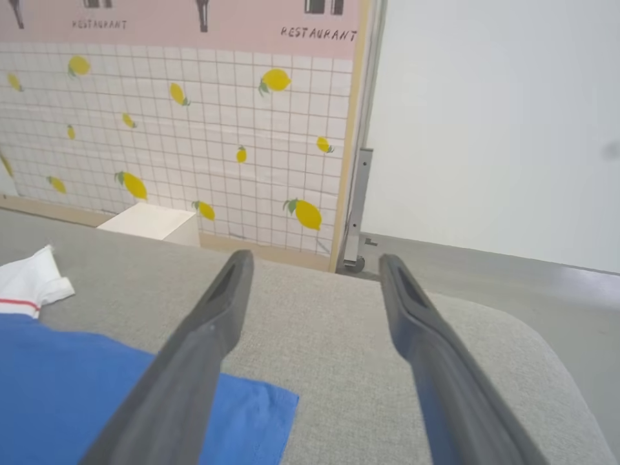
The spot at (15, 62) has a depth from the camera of 0.925 m.
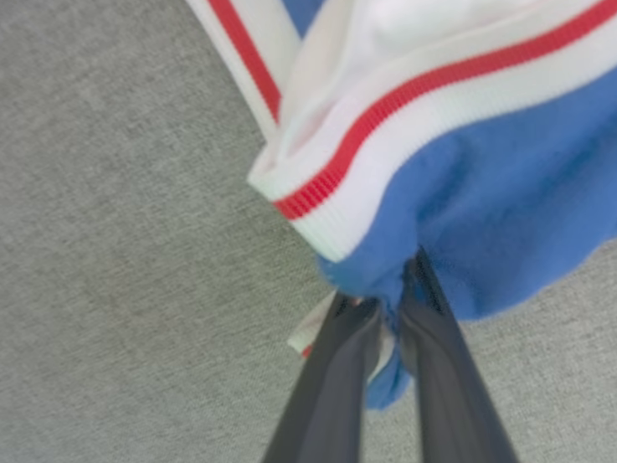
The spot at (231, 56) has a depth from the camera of 0.093 m.
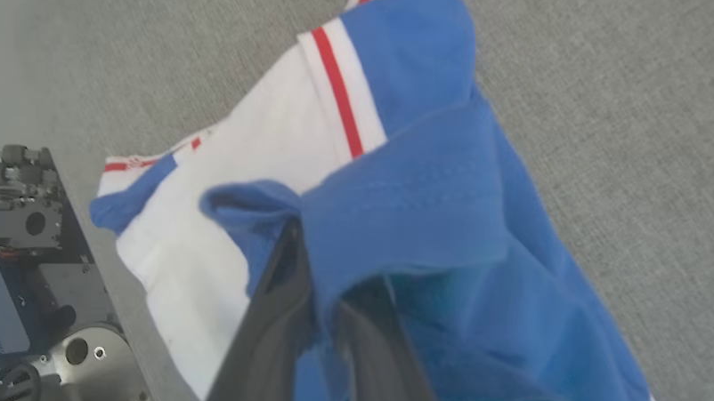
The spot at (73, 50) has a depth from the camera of 0.224 m.
